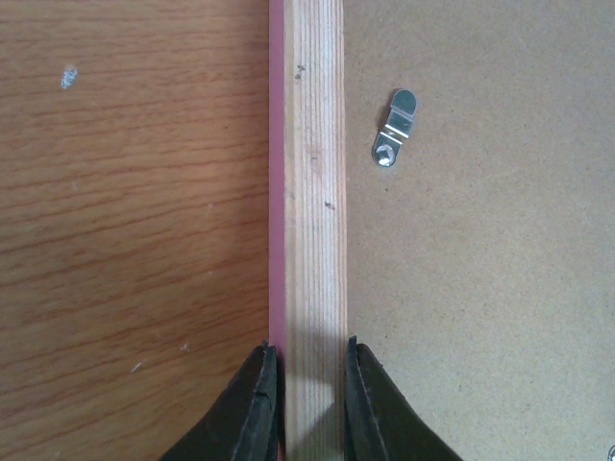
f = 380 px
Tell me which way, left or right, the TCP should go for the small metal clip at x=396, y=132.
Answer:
Right
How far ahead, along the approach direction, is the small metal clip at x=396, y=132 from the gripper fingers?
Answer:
38 millimeters
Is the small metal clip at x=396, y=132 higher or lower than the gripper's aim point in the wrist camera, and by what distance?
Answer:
Up: 52 millimeters
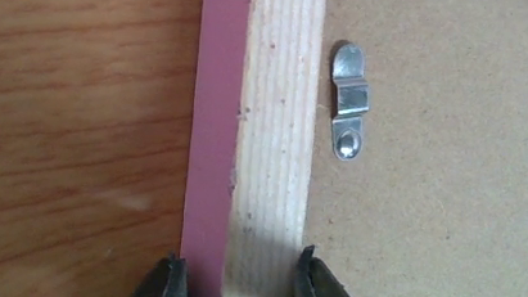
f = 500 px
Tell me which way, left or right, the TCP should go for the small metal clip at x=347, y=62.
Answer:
Right
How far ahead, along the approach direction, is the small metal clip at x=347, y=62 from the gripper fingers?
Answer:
31 millimeters
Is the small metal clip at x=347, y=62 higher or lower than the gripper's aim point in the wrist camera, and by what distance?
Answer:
Up: 34 millimeters
